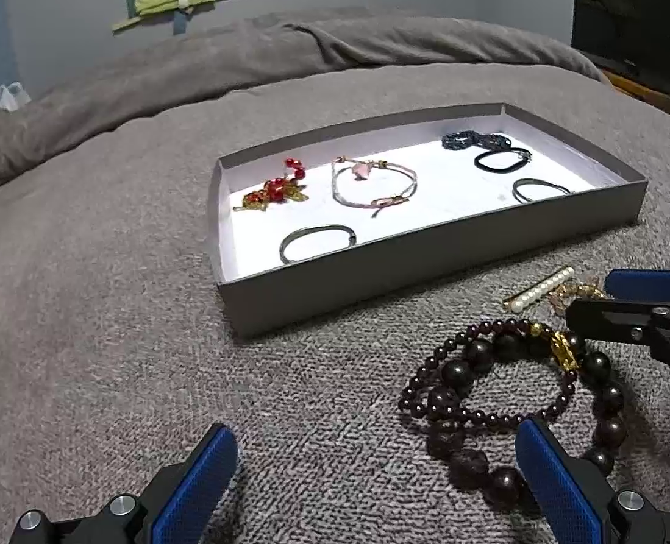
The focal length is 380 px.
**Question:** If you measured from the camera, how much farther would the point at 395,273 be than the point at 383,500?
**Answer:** 7.1 cm

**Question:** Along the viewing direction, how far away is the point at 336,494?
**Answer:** 11.1 cm

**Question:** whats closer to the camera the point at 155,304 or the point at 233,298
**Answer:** the point at 233,298

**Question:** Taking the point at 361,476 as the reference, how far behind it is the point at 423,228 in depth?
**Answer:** 5.2 cm

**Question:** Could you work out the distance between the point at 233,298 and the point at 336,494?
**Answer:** 9.4 cm

